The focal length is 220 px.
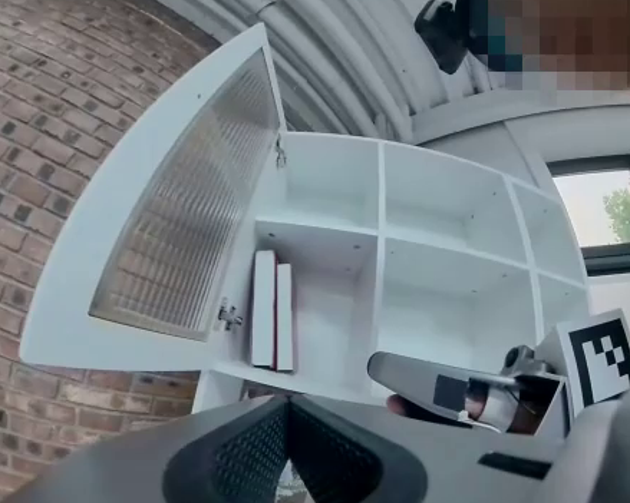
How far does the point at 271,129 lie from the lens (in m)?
0.498

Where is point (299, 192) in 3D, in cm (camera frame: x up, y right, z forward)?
(22.0, -5.7, 80.5)

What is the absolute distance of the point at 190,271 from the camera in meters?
0.264

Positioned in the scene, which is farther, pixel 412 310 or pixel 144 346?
pixel 412 310

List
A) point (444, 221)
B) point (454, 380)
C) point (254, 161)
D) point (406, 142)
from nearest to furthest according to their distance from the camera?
point (454, 380), point (254, 161), point (444, 221), point (406, 142)

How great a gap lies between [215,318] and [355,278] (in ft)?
1.326

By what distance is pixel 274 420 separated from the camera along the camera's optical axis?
0.078 m

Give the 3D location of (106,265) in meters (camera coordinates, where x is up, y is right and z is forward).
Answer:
(-0.006, -0.181, 0.141)

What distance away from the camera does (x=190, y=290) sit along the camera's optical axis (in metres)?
0.265

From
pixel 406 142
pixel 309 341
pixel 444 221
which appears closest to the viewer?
pixel 309 341

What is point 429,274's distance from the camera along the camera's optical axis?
1.788 ft

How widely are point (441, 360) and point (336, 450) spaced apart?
2.120 feet

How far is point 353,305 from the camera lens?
59.1cm

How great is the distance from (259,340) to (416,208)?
0.695m

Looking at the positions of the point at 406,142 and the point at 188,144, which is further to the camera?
the point at 406,142

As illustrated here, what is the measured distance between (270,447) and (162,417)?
0.617 metres

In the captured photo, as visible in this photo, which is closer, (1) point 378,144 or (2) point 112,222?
(2) point 112,222

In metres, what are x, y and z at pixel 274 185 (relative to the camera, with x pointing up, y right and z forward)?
(0.188, -0.110, 0.599)

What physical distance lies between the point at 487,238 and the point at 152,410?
3.618ft

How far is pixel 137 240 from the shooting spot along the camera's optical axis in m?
0.175

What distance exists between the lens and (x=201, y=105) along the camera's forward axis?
243 millimetres

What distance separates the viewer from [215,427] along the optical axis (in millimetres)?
59

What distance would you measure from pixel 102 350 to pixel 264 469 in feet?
0.593
